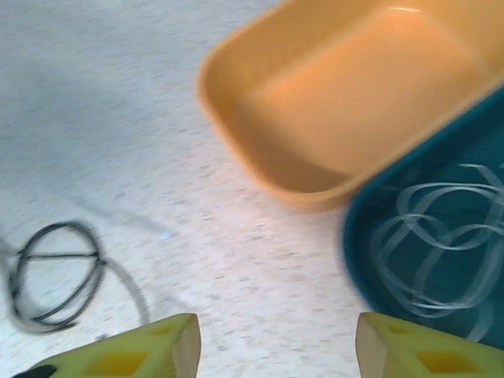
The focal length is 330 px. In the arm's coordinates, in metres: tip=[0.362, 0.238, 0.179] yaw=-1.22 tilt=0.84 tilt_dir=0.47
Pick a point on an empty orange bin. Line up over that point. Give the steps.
Empty orange bin: pixel (356, 94)
Spot straight below the gripper: (308, 334)
Gap right in the picture ≈ 0.054 m
Gap up in the picture ≈ 0.204 m
Picture right, in the arm's axes = (cos(yaw), sin(yaw)) = (cos(-1.22), sin(-1.22)) = (0.344, -0.939)
Picture up, in the arm's axes = (-sin(yaw), cos(yaw)) = (0.939, 0.344)
Move = gap right * picture right + gap up * picture up = 0.054 * (0.344, -0.939) + 0.204 * (0.939, 0.344) = (0.210, 0.019) m
Target = tip + move = (0.362, 0.238) + (0.210, 0.019) = (0.572, 0.257) m
Length of the move = sqrt(0.210^2 + 0.019^2) = 0.211 m
Lined up before the move (within 0.02 m)? 0.211 >= 0.02, so no
